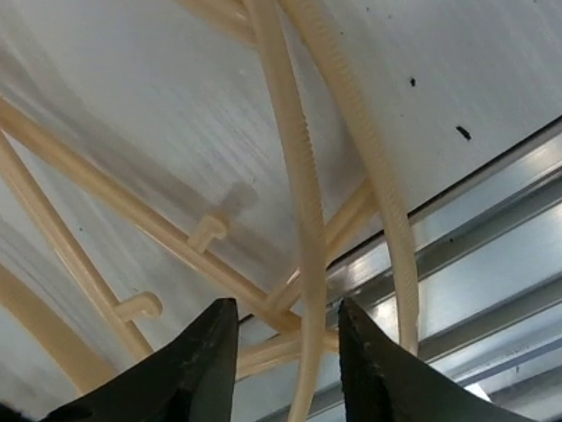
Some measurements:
[request] Please tell me the depth of the surface at (x=256, y=2) as seen from the camera. (Unit: cm) Roughly is fine.
[reply] Roughly 15 centimeters
[request] Going by depth from the camera, is the surface at (x=77, y=283) the nearer one relative to the surface at (x=418, y=91)?
[reply] Nope
[request] How far is the surface at (x=544, y=99) from me, looking through this camera (cm)? Roughly is fine.
[reply] Roughly 15 centimeters
[request] How far is the surface at (x=234, y=144) from where the picture was taken (cm)? Roughly is fine.
[reply] Roughly 18 centimeters
[request] The surface at (x=255, y=7) — depth (cm)? Roughly is fine.
[reply] Roughly 15 centimeters
[request] How far into the scene is the surface at (x=491, y=91), counting from the camera (cm)? Roughly is fine.
[reply] Roughly 15 centimeters
